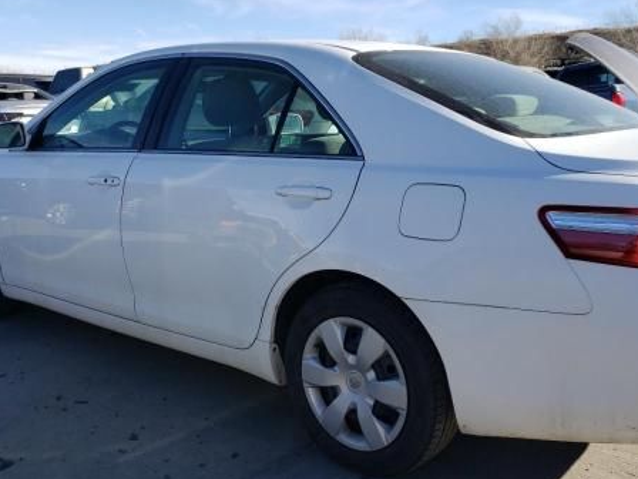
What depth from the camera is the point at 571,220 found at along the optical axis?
2.13 m

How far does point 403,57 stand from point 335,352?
4.09ft

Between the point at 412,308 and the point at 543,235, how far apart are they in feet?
1.66

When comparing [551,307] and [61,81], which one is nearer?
[551,307]

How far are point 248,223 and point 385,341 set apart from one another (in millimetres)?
739

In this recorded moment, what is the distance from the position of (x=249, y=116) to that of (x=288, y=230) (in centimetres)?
64

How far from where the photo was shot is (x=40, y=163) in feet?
13.0

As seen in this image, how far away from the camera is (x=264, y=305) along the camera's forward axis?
2.92 meters

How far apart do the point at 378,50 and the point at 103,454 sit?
2.02m

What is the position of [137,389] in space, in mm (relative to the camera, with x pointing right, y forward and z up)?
(-903, 3723, -750)

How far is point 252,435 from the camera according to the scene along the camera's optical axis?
3.21 meters

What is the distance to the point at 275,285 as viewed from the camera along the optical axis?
112 inches

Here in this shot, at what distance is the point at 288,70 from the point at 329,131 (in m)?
0.38

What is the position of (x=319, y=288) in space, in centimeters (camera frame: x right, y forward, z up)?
(0, 282, -19)

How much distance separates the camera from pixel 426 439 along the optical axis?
2.53 metres

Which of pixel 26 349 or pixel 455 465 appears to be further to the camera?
pixel 26 349

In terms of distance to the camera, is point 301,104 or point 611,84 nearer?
point 301,104

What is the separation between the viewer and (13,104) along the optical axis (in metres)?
10.2

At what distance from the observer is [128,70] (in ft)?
12.3

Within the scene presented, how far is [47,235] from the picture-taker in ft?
12.8

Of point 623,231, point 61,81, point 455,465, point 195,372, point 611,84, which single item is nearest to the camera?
point 623,231

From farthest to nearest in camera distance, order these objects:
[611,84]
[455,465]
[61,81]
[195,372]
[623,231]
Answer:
[61,81] > [611,84] > [195,372] > [455,465] > [623,231]

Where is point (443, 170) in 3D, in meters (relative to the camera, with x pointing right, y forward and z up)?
(0.41, 2.40, 0.23)
